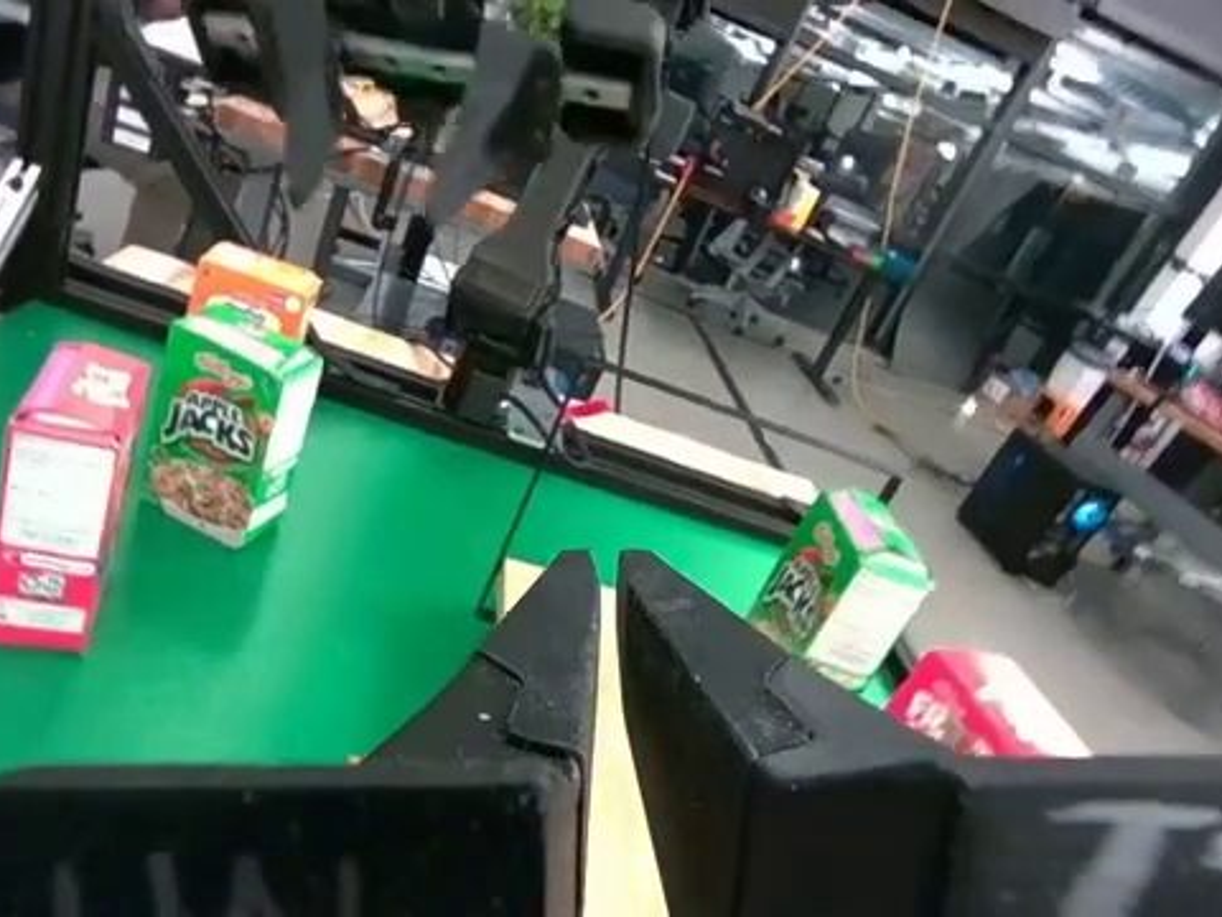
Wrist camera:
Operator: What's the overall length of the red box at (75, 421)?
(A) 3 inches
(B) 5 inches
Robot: B
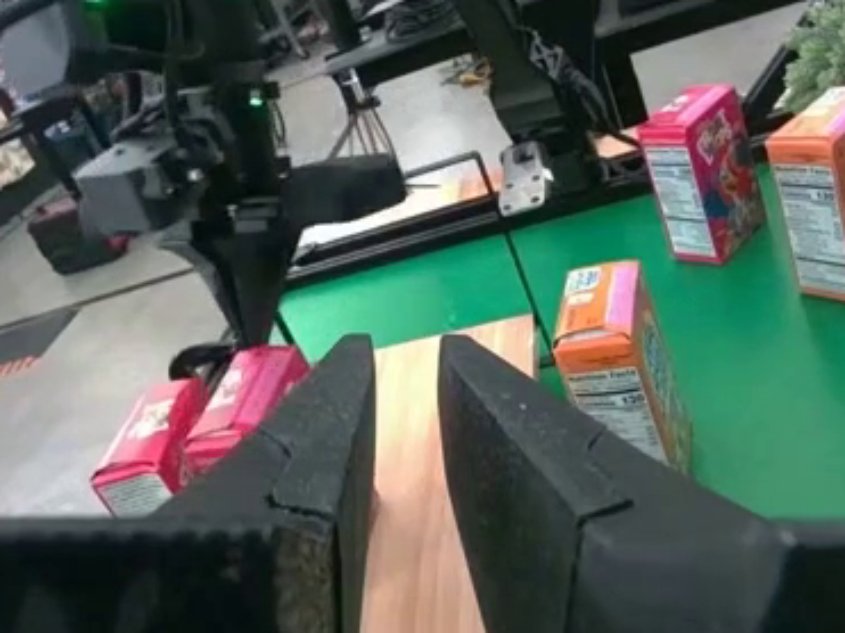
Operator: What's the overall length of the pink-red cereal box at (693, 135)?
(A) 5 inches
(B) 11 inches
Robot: A
